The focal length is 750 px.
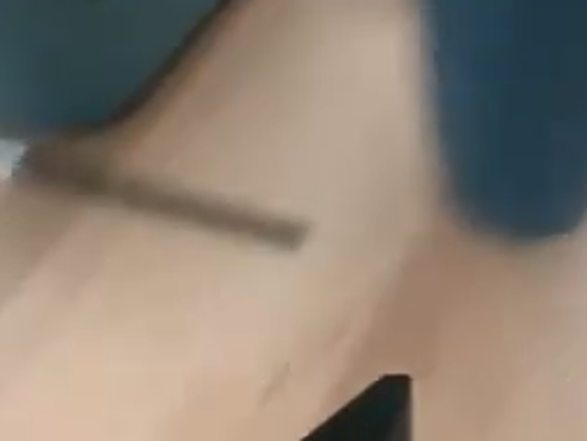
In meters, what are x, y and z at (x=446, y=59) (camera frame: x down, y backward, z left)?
(-0.040, -0.187, -0.038)

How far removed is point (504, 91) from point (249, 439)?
0.12 m

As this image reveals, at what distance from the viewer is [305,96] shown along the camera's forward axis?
0.30 metres

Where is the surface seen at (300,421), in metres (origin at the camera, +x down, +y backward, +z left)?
(0.058, -0.215, -0.002)

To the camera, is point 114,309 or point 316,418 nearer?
point 316,418

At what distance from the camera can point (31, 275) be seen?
0.26m

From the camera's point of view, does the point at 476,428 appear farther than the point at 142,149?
No

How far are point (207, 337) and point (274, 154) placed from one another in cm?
7.9

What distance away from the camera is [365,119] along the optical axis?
0.29 metres

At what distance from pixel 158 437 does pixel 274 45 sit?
174 mm

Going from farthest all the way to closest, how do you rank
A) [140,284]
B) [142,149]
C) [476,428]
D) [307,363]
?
[142,149] > [140,284] > [307,363] > [476,428]

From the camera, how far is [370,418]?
0.09m

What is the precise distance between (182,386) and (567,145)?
13.2 centimetres

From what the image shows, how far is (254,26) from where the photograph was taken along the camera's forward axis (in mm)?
335

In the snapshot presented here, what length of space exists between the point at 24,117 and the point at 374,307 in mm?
144

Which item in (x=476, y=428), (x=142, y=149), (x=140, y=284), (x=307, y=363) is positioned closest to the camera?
(x=476, y=428)

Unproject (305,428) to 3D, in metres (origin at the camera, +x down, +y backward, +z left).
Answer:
(0.059, -0.214, -0.003)

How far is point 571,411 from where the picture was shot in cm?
20.4

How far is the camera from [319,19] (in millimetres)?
334

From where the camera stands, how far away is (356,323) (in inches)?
9.20

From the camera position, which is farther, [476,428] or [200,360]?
[200,360]

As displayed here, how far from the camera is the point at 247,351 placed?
233 mm

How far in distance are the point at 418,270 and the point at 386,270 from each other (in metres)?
0.01
